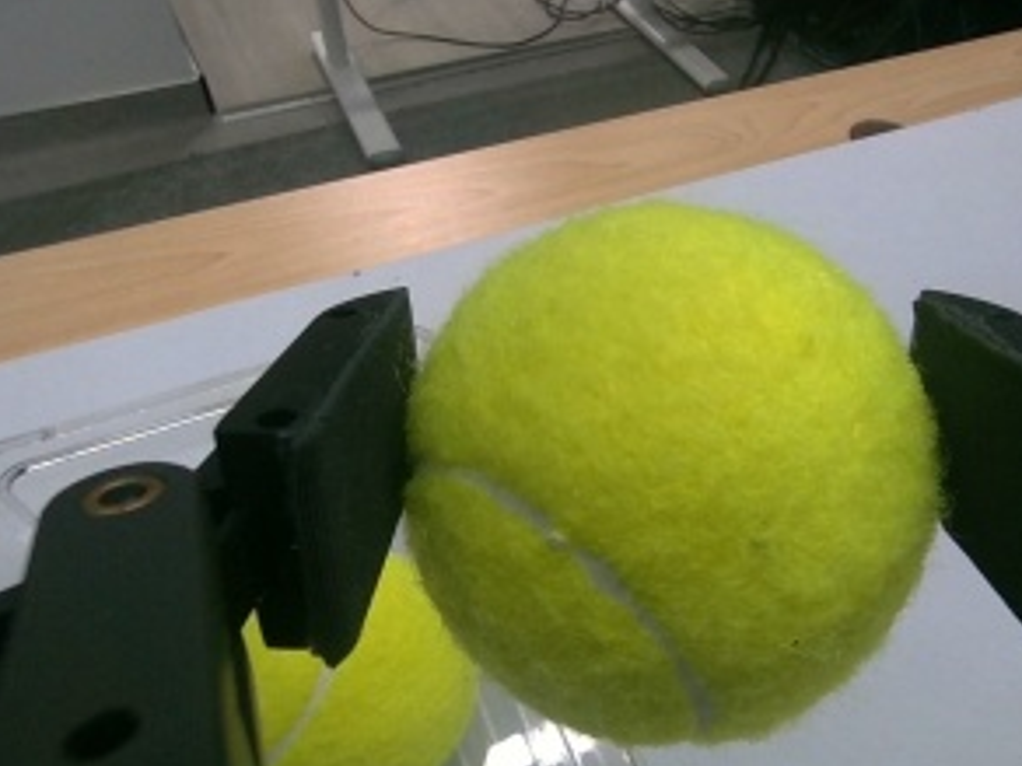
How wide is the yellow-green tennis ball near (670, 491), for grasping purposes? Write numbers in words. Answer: Sixty-six millimetres.
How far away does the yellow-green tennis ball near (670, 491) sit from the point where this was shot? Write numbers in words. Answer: Eighty-one millimetres.
